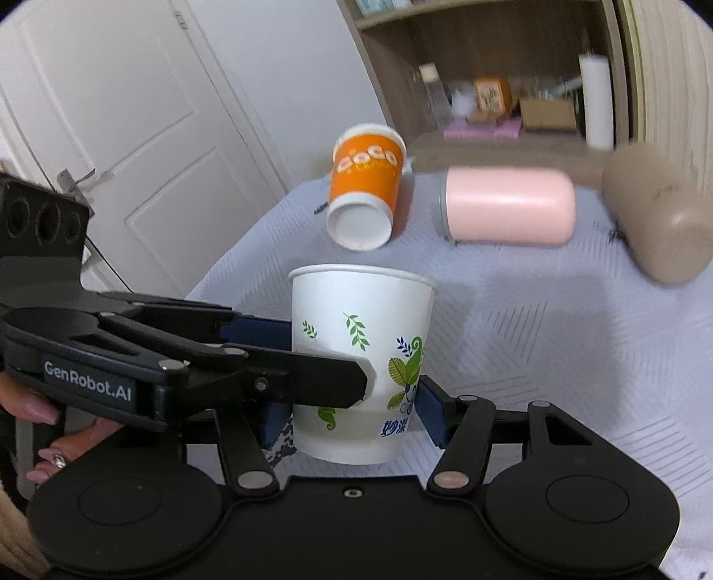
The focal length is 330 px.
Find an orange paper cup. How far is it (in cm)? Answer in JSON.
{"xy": [364, 187], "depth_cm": 28.4}
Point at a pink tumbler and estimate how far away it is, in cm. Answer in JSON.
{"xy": [508, 205], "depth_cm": 21.9}
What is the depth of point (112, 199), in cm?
89.3
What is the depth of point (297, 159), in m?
1.396
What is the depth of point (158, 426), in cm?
7.0
